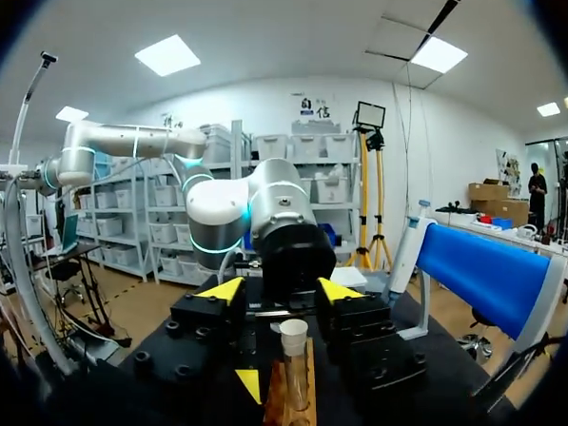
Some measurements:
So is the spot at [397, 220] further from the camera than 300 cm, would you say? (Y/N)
N
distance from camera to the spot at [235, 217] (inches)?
12 in, roughly.
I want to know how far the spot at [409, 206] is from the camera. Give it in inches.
89 in.
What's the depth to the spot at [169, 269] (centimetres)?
Close to 209 cm.
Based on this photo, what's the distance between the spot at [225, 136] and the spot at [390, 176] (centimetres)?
Close to 201 cm.
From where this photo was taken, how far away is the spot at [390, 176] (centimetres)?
About 223 cm.
